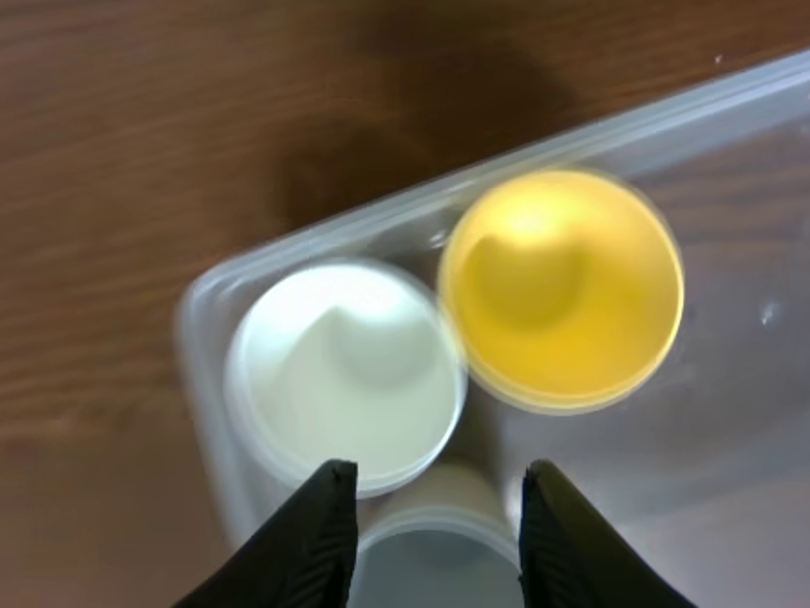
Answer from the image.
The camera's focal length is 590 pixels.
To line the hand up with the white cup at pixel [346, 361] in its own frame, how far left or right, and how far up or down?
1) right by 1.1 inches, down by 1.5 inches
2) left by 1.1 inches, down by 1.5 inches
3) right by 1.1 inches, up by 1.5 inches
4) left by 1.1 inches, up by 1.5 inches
2)
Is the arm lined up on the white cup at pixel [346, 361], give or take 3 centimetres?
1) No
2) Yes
1)
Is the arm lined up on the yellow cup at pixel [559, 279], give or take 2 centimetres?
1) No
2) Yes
1)
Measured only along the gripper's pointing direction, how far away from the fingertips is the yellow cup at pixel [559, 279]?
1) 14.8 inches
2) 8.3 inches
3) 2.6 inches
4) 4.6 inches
4)
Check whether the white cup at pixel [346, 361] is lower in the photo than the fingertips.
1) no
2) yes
1)
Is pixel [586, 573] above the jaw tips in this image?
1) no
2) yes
1)
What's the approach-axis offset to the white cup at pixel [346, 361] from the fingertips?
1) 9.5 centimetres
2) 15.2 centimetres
1)
